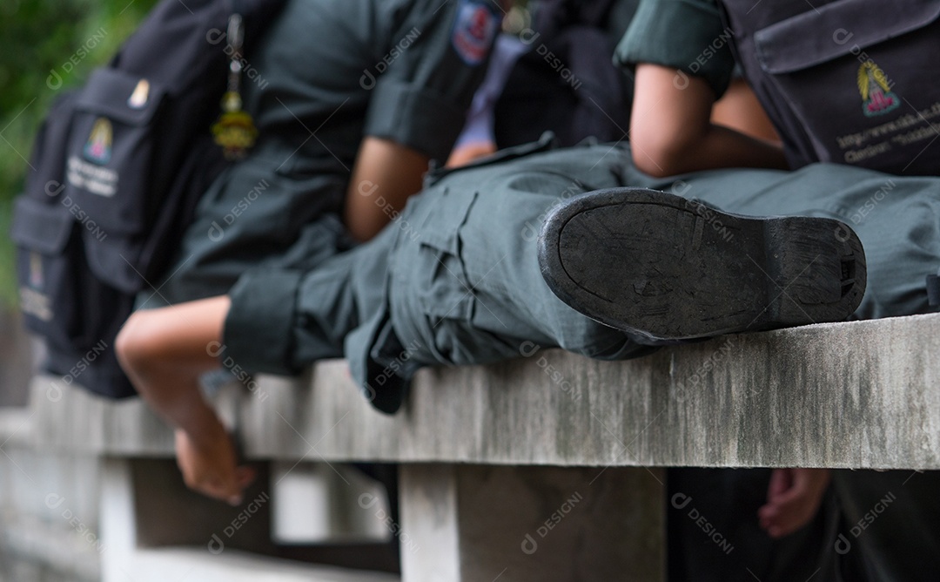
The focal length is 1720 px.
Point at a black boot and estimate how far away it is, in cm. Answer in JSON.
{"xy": [696, 264], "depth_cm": 145.0}
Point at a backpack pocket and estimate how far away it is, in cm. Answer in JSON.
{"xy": [114, 150], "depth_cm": 220.1}
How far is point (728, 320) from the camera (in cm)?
146.7
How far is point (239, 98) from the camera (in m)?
2.177
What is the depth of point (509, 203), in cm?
164.5
